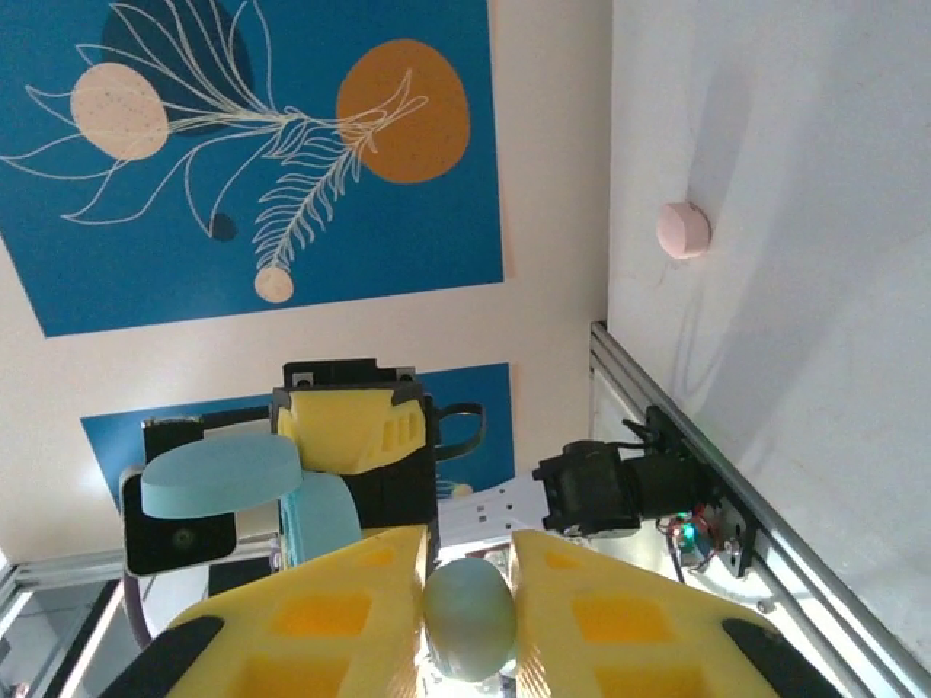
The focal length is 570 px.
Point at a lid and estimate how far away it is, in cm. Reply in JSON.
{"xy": [227, 473], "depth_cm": 14.1}
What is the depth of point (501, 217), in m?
0.750
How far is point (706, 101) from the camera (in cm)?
45.8
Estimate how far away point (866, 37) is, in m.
0.299
